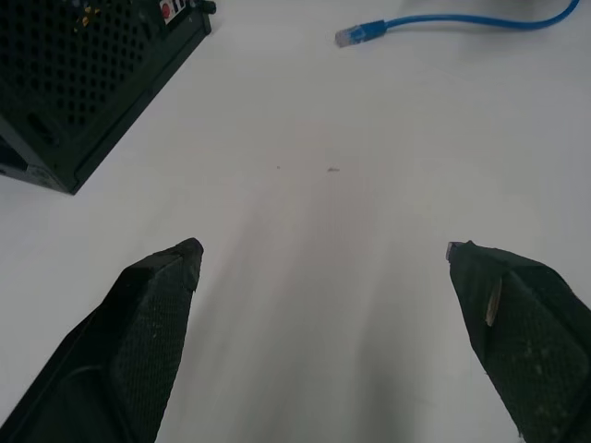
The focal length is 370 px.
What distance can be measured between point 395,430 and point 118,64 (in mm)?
243

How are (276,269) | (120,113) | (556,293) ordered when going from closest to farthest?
(556,293) < (276,269) < (120,113)

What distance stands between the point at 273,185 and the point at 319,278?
6.3 centimetres

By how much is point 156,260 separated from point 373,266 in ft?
0.391

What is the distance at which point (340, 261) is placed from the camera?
18.2cm

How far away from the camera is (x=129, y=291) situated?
0.070 metres

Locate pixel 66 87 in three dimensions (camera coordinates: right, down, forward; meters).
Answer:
(-0.120, -0.072, 0.188)

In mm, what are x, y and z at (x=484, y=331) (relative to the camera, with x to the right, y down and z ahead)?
(42, 24, 81)

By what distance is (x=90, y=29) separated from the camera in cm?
19.4

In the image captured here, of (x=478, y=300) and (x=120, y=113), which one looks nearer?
(x=478, y=300)

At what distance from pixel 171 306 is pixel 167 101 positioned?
0.711 feet

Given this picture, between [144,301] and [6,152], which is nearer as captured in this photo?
[144,301]

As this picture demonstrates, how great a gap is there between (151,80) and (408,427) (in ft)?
0.840

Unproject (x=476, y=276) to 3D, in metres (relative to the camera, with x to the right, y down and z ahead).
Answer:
(0.042, 0.012, 0.084)

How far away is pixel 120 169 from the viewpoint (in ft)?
0.738

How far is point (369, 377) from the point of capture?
15.1 centimetres

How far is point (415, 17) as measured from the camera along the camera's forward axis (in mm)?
282

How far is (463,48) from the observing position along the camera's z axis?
0.270 m

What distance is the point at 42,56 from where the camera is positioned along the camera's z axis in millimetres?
172

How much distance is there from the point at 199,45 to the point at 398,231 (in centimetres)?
22.5

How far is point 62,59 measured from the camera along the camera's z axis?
7.24 inches

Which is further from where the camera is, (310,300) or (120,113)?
(120,113)

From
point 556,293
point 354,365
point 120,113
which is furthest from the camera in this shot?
point 120,113
